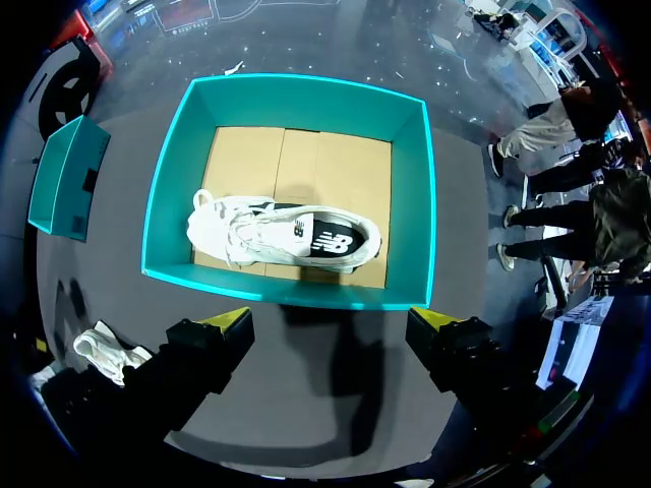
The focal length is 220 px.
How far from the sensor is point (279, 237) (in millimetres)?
260

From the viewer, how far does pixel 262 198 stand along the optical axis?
30.9 centimetres

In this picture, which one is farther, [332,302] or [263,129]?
[263,129]

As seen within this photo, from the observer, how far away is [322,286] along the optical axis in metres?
0.32

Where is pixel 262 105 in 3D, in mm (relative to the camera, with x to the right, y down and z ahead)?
(-113, -217, 305)

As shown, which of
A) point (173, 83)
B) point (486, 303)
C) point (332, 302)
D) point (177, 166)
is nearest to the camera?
point (332, 302)

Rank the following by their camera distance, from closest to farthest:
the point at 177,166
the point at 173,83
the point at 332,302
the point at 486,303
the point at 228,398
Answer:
the point at 332,302 → the point at 177,166 → the point at 228,398 → the point at 173,83 → the point at 486,303

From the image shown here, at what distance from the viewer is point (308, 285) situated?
0.32 metres

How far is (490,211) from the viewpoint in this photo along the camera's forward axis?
1348 millimetres

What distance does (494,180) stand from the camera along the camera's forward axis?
1390 millimetres

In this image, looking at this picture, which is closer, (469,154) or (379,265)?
(379,265)

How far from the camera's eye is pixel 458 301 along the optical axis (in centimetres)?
39.6

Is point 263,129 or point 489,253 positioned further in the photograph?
point 489,253

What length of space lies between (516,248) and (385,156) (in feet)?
5.05

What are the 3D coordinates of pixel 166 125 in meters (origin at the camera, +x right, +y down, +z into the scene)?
(-0.381, -0.252, 0.345)

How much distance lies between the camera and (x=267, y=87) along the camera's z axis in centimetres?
26.4

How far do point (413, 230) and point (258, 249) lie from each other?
21.2 centimetres

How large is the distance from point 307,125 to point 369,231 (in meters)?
0.25

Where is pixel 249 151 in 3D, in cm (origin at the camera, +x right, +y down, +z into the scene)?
(-14.9, -15.3, 36.1)

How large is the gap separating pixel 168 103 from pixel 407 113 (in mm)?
549

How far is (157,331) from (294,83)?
524 millimetres

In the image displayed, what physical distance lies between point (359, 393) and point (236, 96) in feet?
1.94

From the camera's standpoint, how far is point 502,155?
138.1 centimetres
